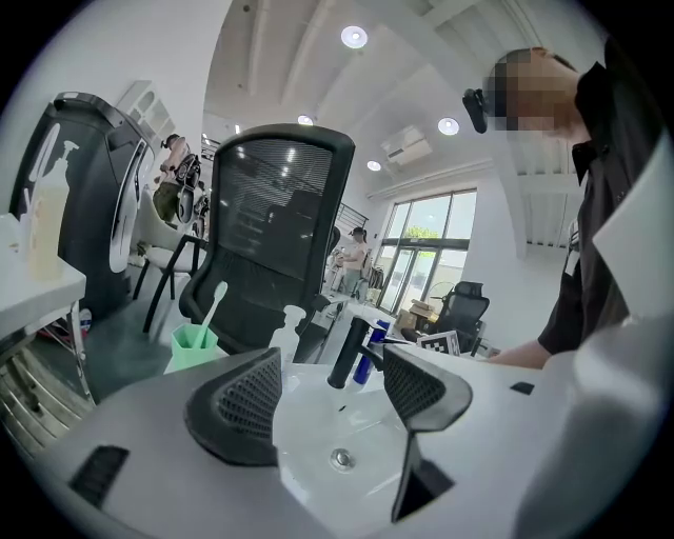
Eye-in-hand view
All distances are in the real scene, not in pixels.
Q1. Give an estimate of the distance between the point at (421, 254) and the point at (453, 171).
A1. 2.62 metres

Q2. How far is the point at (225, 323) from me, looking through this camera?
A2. 0.38 metres

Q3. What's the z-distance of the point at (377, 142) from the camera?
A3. 4.35 metres

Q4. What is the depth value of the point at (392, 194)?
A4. 5.68 metres

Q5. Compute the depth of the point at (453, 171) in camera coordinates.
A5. 3.40 metres

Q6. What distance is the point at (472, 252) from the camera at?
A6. 2.95 metres

